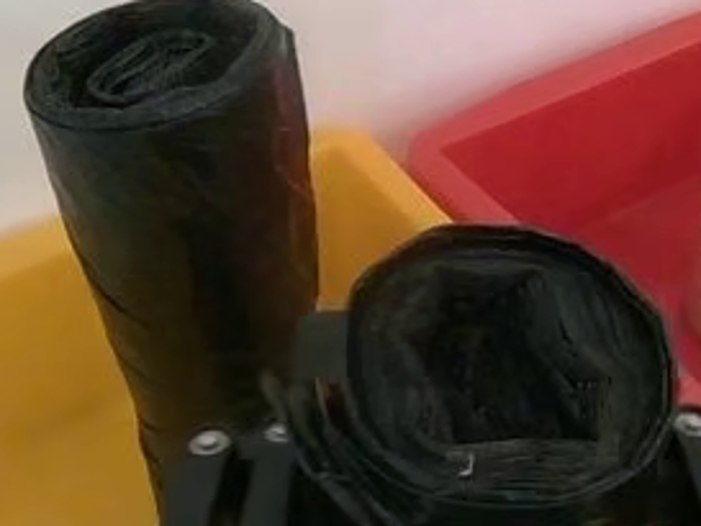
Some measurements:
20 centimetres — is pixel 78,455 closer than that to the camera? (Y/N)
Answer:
N
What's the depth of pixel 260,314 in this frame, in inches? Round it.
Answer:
Approximately 8 inches.
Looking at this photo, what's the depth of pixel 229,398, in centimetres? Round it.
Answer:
Around 22 centimetres.
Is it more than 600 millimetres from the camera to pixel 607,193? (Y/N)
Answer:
N
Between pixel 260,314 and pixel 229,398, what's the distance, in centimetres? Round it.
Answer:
Close to 2 centimetres.
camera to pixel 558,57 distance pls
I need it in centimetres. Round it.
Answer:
That's 36 centimetres.
